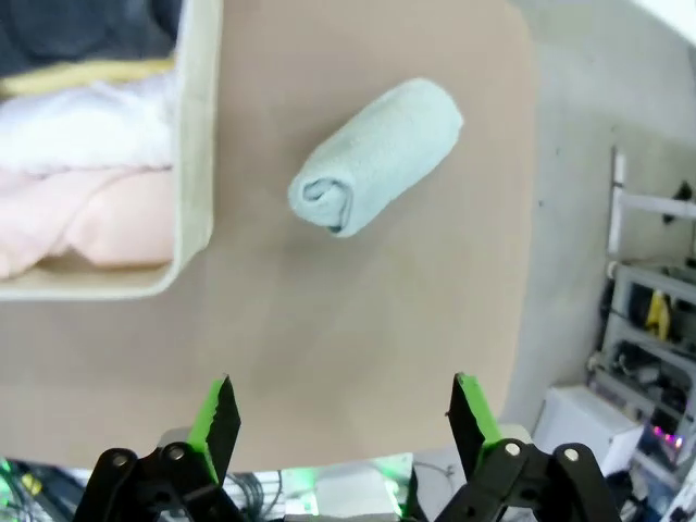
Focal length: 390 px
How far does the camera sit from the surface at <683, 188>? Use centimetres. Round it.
The camera is separated from the surface at <683, 188> by 171 cm.

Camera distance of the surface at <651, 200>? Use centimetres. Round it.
By my estimate, the surface at <651, 200> is 135 cm from the camera.

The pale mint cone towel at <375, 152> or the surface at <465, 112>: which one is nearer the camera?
Looking at the pale mint cone towel at <375, 152> and the surface at <465, 112>, what sits nearer the lens is the pale mint cone towel at <375, 152>.

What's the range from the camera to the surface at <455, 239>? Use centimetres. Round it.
The distance from the camera to the surface at <455, 239> is 43 cm.

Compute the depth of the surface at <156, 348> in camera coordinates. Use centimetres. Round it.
The surface at <156, 348> sits 39 cm from the camera.

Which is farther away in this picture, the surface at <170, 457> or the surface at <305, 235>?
Measured from the camera, the farther of the surface at <170, 457> and the surface at <305, 235> is the surface at <305, 235>.

